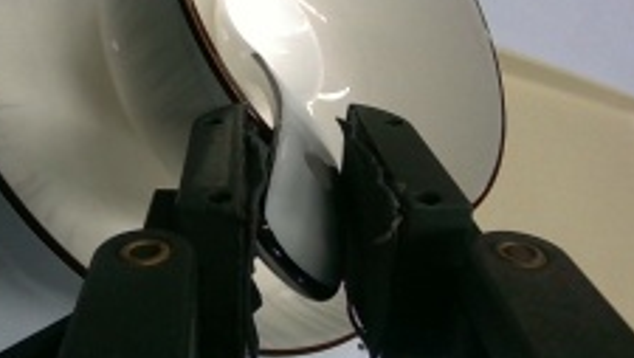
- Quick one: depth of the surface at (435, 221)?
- 76 mm
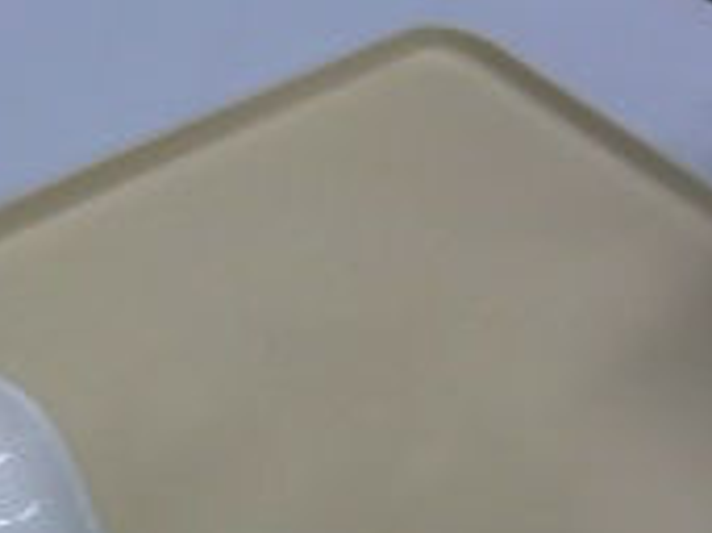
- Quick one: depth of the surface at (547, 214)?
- 377 mm
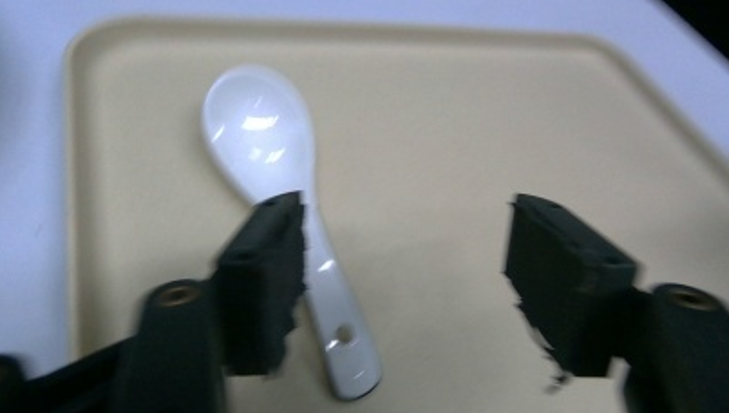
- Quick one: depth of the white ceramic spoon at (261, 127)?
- 169 mm
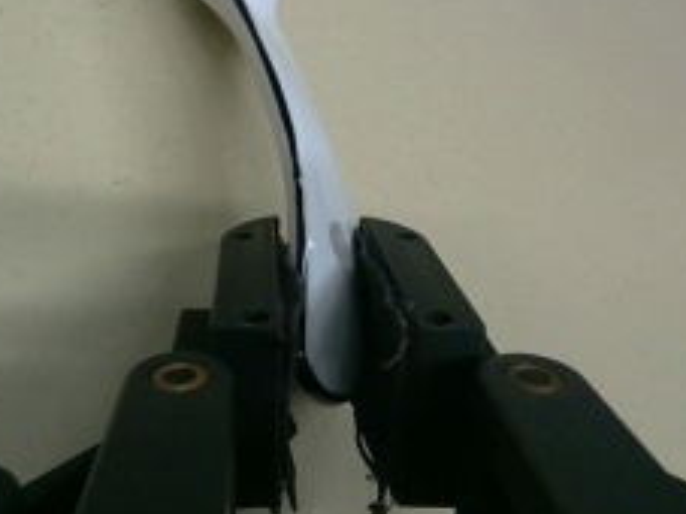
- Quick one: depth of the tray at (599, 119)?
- 193 mm
